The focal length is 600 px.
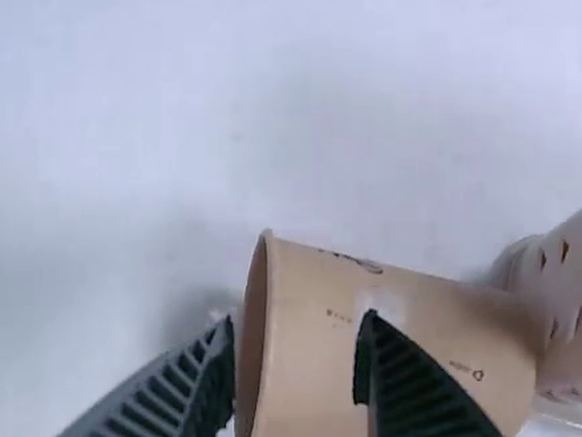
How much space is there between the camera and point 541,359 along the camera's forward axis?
19.6cm

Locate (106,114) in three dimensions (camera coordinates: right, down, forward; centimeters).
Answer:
(-7.2, -4.1, 23.3)

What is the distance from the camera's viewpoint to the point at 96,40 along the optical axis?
239 mm

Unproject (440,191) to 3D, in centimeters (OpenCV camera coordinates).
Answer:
(5.9, -1.1, 24.3)

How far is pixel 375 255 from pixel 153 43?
12.3 cm

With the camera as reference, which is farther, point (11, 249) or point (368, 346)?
point (11, 249)

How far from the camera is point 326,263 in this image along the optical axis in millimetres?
180

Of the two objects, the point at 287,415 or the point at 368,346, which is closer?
the point at 368,346

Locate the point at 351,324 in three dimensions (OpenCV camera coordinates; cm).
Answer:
(1.7, 2.9, 16.8)

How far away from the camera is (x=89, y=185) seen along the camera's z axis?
8.88 inches

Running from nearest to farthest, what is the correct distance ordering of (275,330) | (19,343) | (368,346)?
(368,346) < (275,330) < (19,343)

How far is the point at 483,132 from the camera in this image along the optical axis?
251mm

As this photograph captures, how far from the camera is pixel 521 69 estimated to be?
0.257 m

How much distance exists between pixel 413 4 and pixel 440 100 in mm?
43

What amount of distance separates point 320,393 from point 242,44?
14.8 cm

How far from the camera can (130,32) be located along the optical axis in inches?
9.51

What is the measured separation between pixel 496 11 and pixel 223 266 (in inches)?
6.17

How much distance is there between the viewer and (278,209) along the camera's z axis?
233 mm

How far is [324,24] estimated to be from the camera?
0.252 m

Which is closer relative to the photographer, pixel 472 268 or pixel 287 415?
pixel 287 415

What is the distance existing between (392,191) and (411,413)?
14.6cm

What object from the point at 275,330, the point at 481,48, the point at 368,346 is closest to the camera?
the point at 368,346

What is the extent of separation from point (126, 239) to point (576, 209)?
179 millimetres
